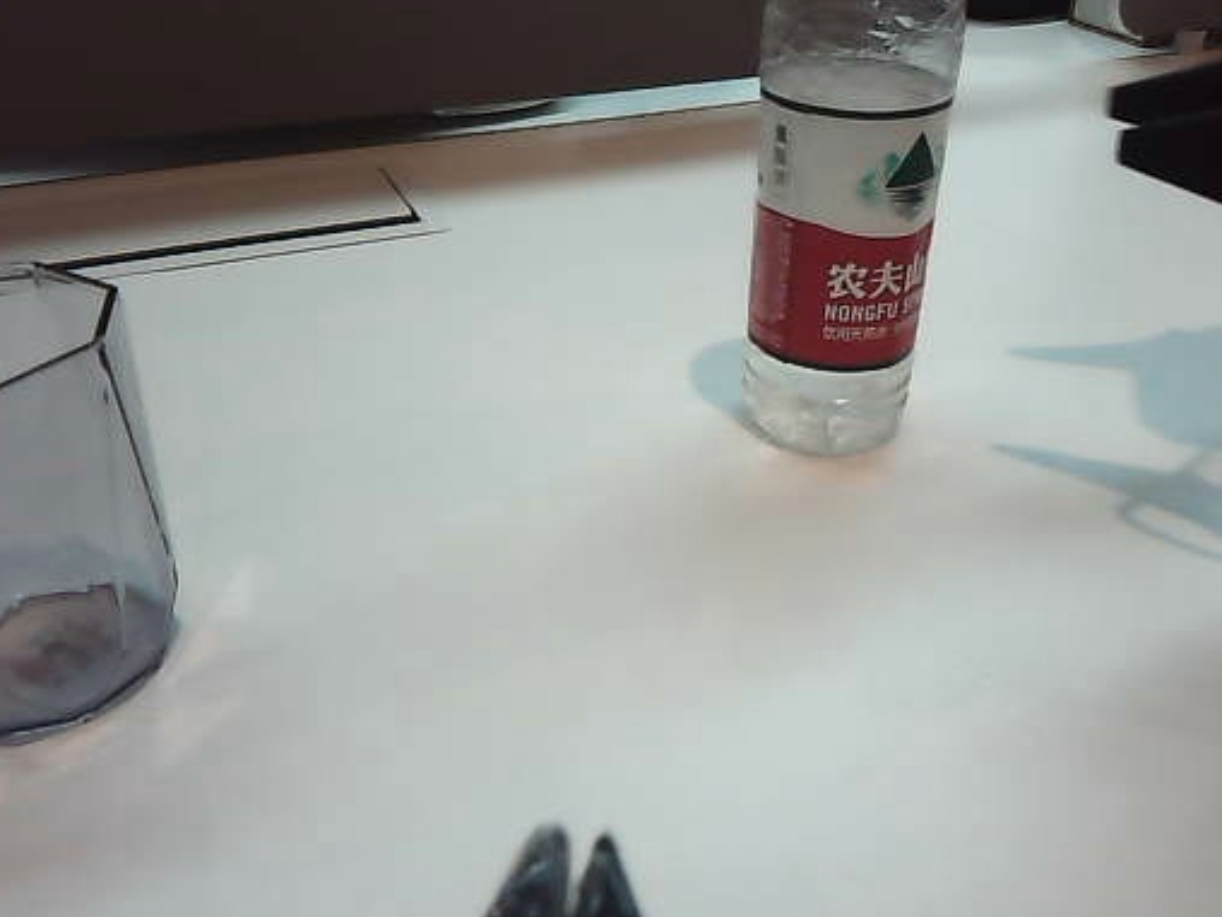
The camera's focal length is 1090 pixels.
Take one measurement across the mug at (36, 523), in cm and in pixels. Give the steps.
Actual size ~ 12.1 cm
Opposite edges: (36, 268), (36, 732)
Apparent size = 732 - 268 = 464 px
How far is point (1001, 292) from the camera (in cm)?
53.2
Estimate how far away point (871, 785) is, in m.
0.280
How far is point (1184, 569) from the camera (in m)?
0.356
